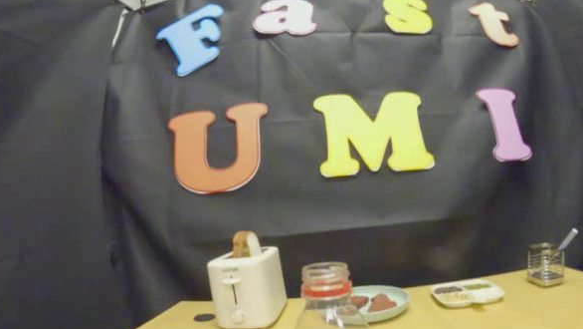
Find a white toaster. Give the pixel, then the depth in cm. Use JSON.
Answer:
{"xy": [247, 287], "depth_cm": 58.3}

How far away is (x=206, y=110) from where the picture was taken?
1037mm

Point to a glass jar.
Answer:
(545, 264)

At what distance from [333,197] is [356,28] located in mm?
712

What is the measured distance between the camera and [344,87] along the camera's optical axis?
101.6 centimetres

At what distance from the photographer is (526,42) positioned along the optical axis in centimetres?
99.9

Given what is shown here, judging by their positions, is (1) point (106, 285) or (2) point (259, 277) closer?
(2) point (259, 277)

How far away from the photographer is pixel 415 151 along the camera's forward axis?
0.93 metres

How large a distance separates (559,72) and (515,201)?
712mm

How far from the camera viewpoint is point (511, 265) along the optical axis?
792 millimetres

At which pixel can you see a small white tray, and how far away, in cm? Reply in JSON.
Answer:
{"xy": [468, 293], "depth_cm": 55.9}

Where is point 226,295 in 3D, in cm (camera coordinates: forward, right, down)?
(58.4, -13.5, 28.7)

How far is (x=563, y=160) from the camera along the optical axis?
0.86 m

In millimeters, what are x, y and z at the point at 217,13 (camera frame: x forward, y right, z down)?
(1146, -304, -704)

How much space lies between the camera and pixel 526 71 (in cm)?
95.5

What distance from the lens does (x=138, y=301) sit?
0.89m

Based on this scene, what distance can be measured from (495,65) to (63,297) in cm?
164.4

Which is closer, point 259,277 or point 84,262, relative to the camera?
point 259,277

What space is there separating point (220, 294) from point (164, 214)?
45.5cm

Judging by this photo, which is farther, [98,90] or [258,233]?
[98,90]
